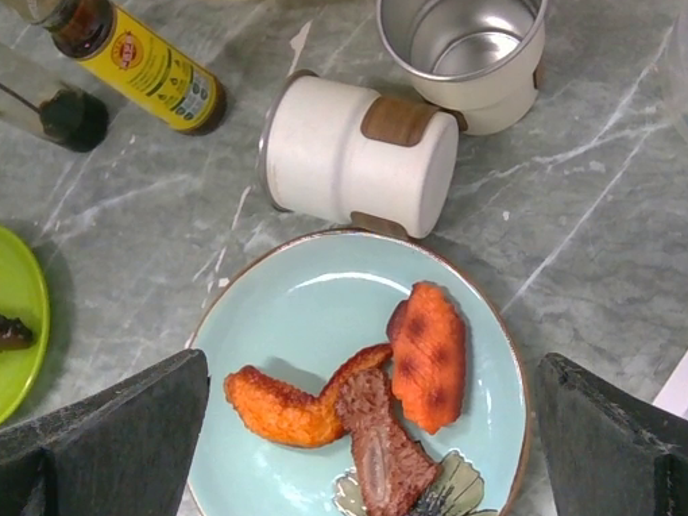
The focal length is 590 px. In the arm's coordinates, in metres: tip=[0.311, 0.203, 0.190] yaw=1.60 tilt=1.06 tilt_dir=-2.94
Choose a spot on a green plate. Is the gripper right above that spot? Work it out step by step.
Green plate: at (2, 287)
Going straight down, the gripper lands at: (477, 376)
Gap right in the image: about -0.337 m
Gap up in the image: about 0.063 m
Image right, in the arm's axes = (cos(yaw), sin(yaw)) = (cos(1.60), sin(1.60)) = (-0.029, 1.000)
Image up, in the arm's axes = (-sin(yaw), cos(yaw)) = (-1.000, -0.029)
Move = gap right * image right + gap up * image up = -0.337 * (-0.029, 1.000) + 0.063 * (-1.000, -0.029) = (-0.053, -0.339) m
Target = tip + move = (0.311, 0.203) + (-0.053, -0.339) = (0.258, -0.136) m
Length of the move = sqrt((-0.053)^2 + (-0.339)^2) = 0.343 m
Lined up (within 0.02 m)? 0.343 >= 0.02, so no
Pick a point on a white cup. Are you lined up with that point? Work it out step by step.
White cup: at (355, 145)
Going straight down, the gripper lands at: (477, 376)
Gap right in the image: about -0.047 m
Gap up in the image: about 0.107 m
Image right, in the arm's axes = (cos(yaw), sin(yaw)) = (cos(1.60), sin(1.60)) = (-0.029, 1.000)
Image up, in the arm's axes = (-sin(yaw), cos(yaw)) = (-1.000, -0.029)
Move = gap right * image right + gap up * image up = -0.047 * (-0.029, 1.000) + 0.107 * (-1.000, -0.029) = (-0.106, -0.050) m
Target = tip + move = (0.311, 0.203) + (-0.106, -0.050) = (0.205, 0.153) m
Length of the move = sqrt((-0.106)^2 + (-0.050)^2) = 0.117 m
Lined up (within 0.02 m)? 0.117 >= 0.02, so no
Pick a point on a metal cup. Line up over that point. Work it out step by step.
Metal cup: at (459, 15)
Going straight down, the gripper lands at: (477, 376)
Gap right in the image: about -0.001 m
Gap up in the image: about 0.189 m
Image right, in the arm's axes = (cos(yaw), sin(yaw)) = (cos(1.60), sin(1.60)) = (-0.029, 1.000)
Image up, in the arm's axes = (-sin(yaw), cos(yaw)) = (-1.000, -0.029)
Move = gap right * image right + gap up * image up = -0.001 * (-0.029, 1.000) + 0.189 * (-1.000, -0.029) = (-0.189, -0.006) m
Target = tip + move = (0.311, 0.203) + (-0.189, -0.006) = (0.122, 0.197) m
Length of the move = sqrt((-0.189)^2 + (-0.006)^2) = 0.189 m
Lined up already (within 0.02 m)? 0.189 >= 0.02, so no
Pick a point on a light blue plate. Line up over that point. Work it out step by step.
Light blue plate: at (300, 312)
Going straight down, the gripper lands at: (477, 376)
Gap right in the image: about -0.102 m
Gap up in the image: about 0.036 m
Image right, in the arm's axes = (cos(yaw), sin(yaw)) = (cos(1.60), sin(1.60)) = (-0.029, 1.000)
Image up, in the arm's axes = (-sin(yaw), cos(yaw)) = (-1.000, -0.029)
Move = gap right * image right + gap up * image up = -0.102 * (-0.029, 1.000) + 0.036 * (-1.000, -0.029) = (-0.033, -0.103) m
Target = tip + move = (0.311, 0.203) + (-0.033, -0.103) = (0.278, 0.100) m
Length of the move = sqrt((-0.033)^2 + (-0.103)^2) = 0.108 m
Lined up already (within 0.02 m)? 0.108 >= 0.02, so no
